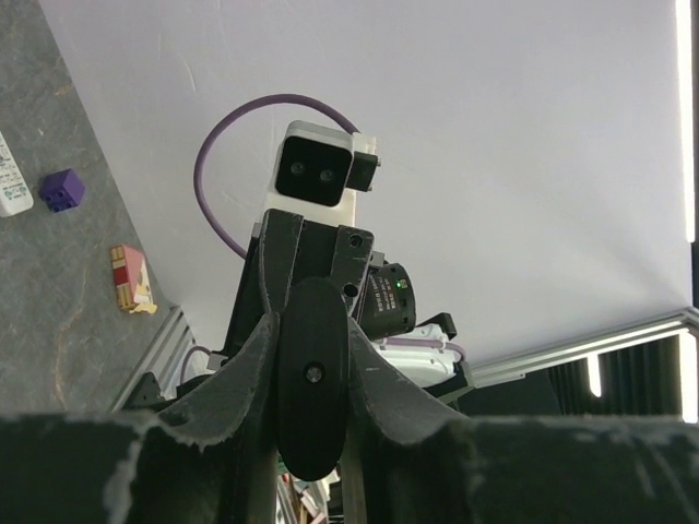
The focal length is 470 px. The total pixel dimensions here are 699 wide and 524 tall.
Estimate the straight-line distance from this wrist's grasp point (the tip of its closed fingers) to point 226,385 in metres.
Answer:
0.062

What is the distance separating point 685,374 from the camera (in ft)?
9.428

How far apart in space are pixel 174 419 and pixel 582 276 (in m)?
0.944

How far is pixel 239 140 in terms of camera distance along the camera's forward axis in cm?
76.4

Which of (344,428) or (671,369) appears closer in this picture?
(344,428)

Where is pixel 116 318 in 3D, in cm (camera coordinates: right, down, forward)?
(-31.7, 7.6, 61.8)

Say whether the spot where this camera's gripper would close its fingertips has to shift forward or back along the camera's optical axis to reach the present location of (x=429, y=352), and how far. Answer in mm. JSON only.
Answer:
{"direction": "forward", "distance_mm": 366}

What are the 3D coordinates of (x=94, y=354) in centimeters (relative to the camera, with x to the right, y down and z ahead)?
(-30.8, 11.1, 54.6)

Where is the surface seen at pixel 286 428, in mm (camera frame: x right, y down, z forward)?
(-13, 34, 96)

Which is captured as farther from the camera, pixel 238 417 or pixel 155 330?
pixel 155 330

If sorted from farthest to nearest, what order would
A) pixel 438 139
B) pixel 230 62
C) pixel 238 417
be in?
1. pixel 438 139
2. pixel 230 62
3. pixel 238 417

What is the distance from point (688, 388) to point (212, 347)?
3045 mm

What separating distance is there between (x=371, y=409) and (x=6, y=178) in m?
0.507

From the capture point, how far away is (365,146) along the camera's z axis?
287 mm

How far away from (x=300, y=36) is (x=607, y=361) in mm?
3721

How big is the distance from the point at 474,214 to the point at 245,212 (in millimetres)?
399

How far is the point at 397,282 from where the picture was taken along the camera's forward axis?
0.358m

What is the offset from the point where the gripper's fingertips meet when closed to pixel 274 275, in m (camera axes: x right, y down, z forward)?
(-0.026, -0.012, 0.093)

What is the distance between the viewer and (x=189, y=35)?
70.5cm

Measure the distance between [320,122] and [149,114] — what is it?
27.6cm

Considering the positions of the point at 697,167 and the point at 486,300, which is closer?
the point at 486,300

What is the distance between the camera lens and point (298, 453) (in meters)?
0.097

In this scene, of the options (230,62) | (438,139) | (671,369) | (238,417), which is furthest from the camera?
(671,369)

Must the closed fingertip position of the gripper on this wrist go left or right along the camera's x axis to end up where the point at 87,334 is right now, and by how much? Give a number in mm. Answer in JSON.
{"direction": "left", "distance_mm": 302}

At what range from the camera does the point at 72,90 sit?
26.15 inches

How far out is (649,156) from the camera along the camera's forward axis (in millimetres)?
833

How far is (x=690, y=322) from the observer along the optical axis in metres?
0.910
